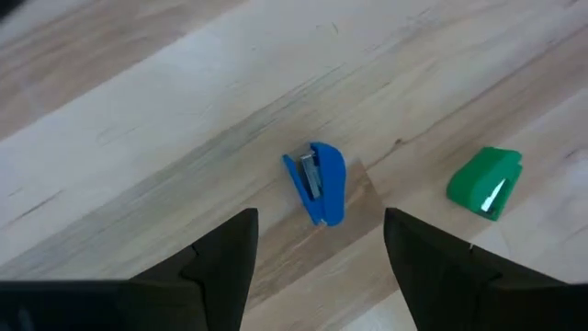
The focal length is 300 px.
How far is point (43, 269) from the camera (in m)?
0.134
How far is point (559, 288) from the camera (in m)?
0.044
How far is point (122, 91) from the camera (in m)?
0.128
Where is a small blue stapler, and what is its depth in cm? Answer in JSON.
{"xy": [319, 179], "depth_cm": 13.8}
